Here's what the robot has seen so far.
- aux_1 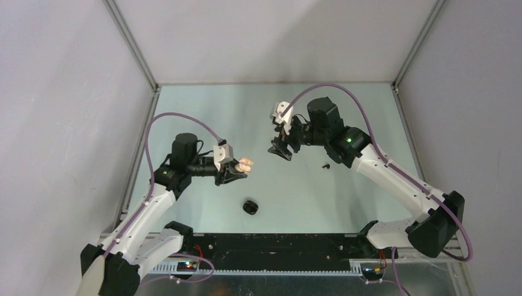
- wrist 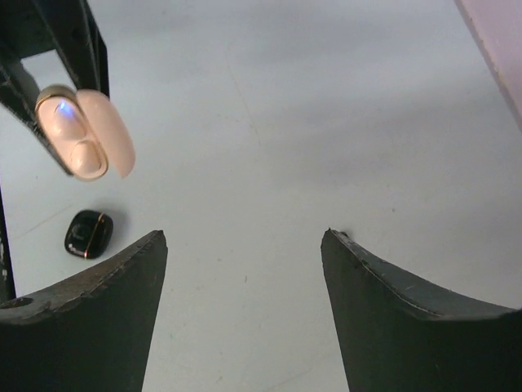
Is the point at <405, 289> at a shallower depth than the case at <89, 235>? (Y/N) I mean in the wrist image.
Y

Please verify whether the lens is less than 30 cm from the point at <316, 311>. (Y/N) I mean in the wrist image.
N

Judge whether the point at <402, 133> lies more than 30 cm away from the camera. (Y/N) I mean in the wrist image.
Y

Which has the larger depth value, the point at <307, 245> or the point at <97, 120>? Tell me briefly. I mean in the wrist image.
The point at <307, 245> is the more distant one.

